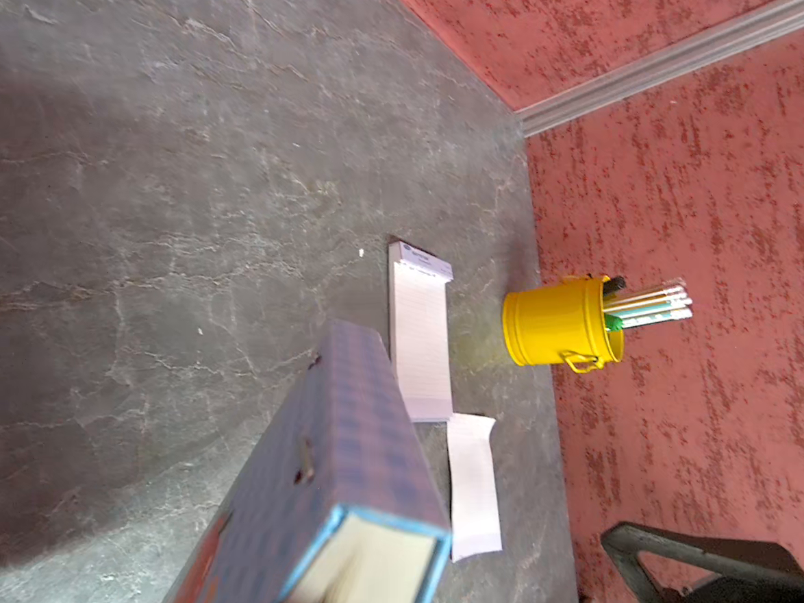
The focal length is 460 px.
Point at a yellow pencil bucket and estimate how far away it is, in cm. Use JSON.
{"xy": [555, 329], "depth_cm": 55.2}
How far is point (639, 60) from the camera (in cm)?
69.3
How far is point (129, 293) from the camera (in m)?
0.241
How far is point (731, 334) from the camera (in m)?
0.620
